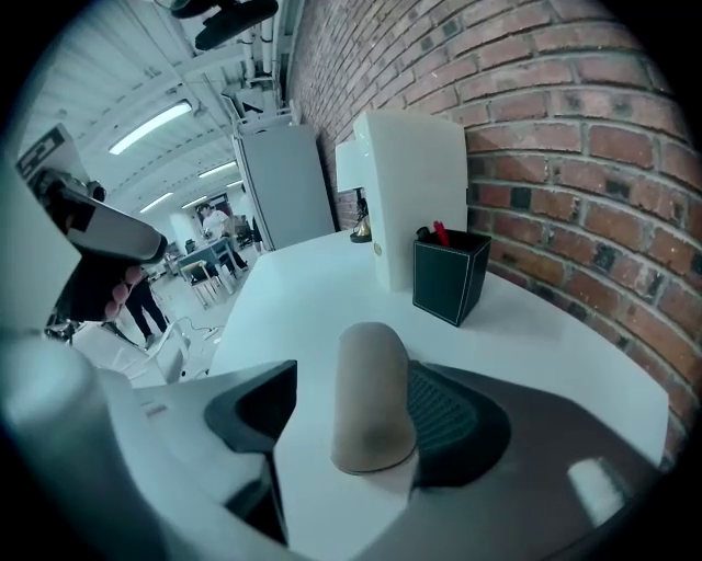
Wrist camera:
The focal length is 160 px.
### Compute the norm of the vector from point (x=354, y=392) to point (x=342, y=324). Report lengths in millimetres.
~167mm

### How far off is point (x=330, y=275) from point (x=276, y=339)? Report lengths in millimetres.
~232mm

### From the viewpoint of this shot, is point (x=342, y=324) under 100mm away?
no

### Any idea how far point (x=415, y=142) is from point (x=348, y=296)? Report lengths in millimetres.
~323mm

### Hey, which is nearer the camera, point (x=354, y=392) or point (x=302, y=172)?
point (x=354, y=392)

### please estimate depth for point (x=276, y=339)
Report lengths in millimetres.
~278mm

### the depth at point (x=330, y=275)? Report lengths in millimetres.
~461mm

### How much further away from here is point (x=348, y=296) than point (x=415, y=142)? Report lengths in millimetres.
~134mm

